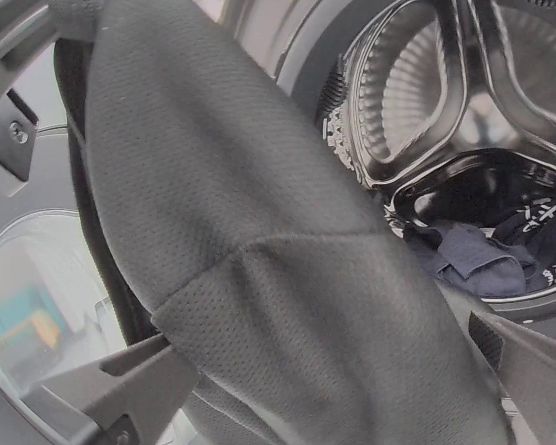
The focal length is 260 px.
> Taking depth into account, what's the distance between the spot at pixel [486, 220] and the spot at pixel [525, 272]? Reply in plain English.
Going straight from the spot at pixel [486, 220] to the spot at pixel [525, 272] covers 15.2 centimeters.
> Is the spot at pixel [537, 131] farther from the camera than the spot at pixel [245, 27]? Yes or no?
yes
> Camera-to-spot at pixel [322, 14] range? Reply in plain English.
The distance between the lens and the spot at pixel [322, 14] is 12.3 centimeters.
